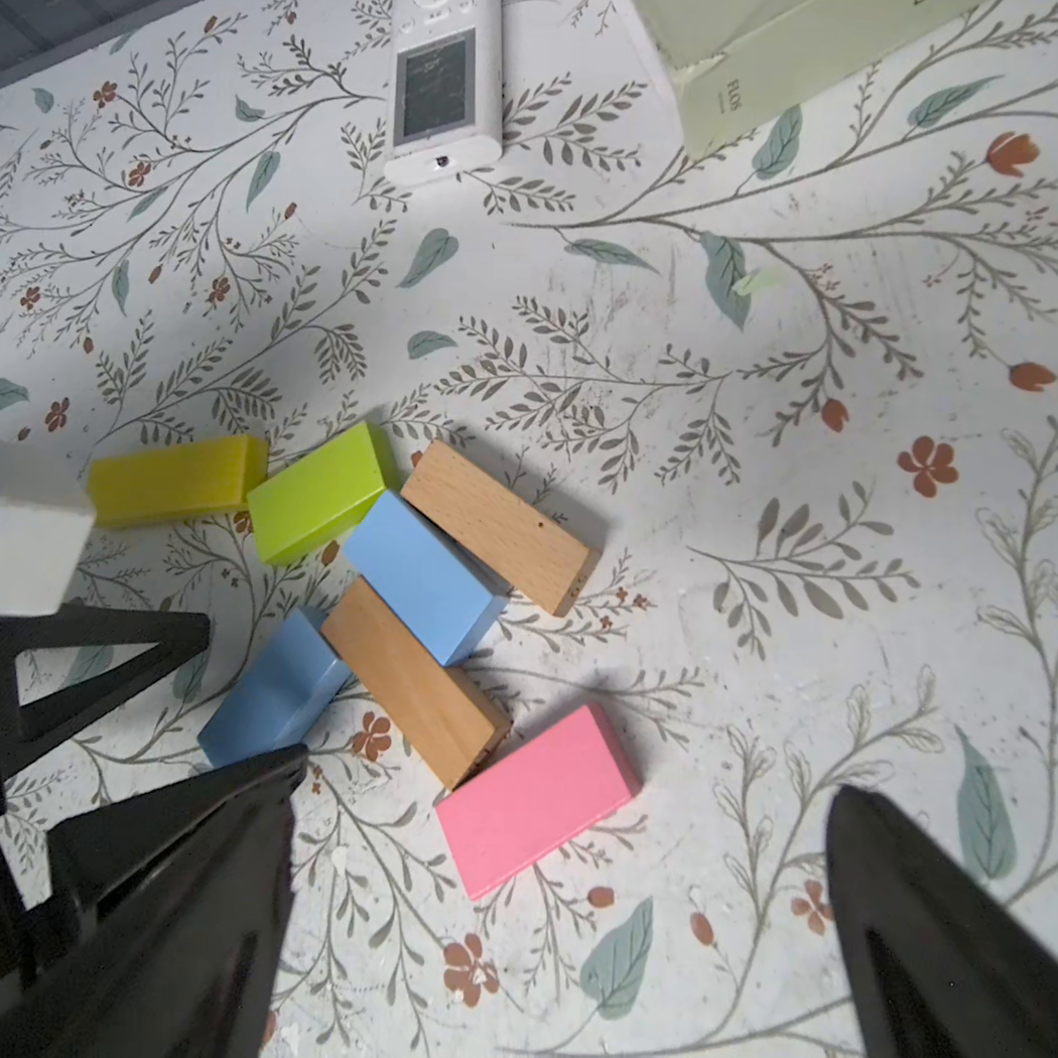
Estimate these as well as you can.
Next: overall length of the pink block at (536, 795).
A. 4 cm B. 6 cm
B
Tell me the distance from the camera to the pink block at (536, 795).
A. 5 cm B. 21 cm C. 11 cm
B
